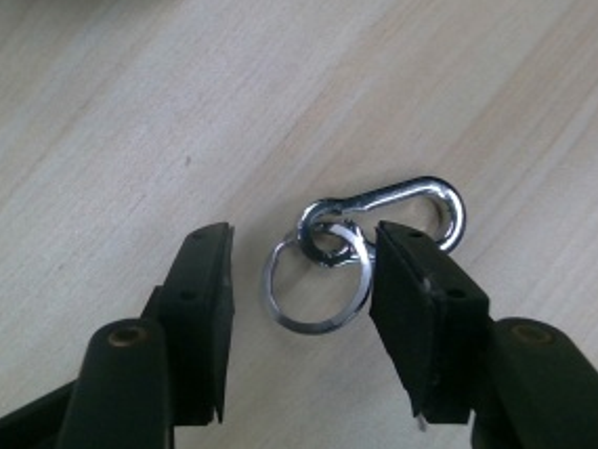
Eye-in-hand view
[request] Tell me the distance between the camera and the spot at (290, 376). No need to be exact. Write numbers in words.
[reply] Thirteen centimetres
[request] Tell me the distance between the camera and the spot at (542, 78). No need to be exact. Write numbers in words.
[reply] Fourteen centimetres
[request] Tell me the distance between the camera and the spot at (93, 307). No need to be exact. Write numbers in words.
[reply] Twelve centimetres
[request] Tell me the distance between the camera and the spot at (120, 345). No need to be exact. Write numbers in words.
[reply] Six centimetres
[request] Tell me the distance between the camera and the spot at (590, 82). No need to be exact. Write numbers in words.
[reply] Fourteen centimetres
